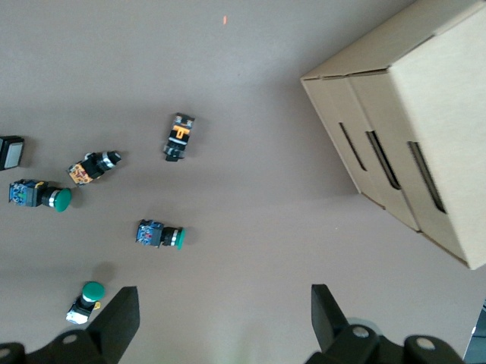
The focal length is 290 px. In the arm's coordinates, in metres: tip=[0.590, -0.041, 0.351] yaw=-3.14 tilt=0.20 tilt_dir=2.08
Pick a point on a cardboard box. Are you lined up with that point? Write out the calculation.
Cardboard box: pixel (414, 73)
Where the gripper would land: (215, 159)
Gap right in the picture ≈ 0.164 m
Gap up in the picture ≈ 0.121 m
Picture right, in the arm's axes = (cos(yaw), sin(yaw)) = (cos(-3.14), sin(-3.14)) = (-1.000, -0.002)
Picture up, in the arm's axes = (-sin(yaw), cos(yaw)) = (0.002, -1.000)
Move = gap right × picture right + gap up × picture up = 0.164 × (-1.000, -0.002) + 0.121 × (0.002, -1.000) = (-0.164, -0.121) m
Target = tip + move = (0.590, -0.041) + (-0.164, -0.121) = (0.426, -0.162) m
Length of the move = √((-0.164)² + (-0.121)²) = 0.204 m
Lined up (within 0.02 m)? 0.204 ≥ 0.02, so no
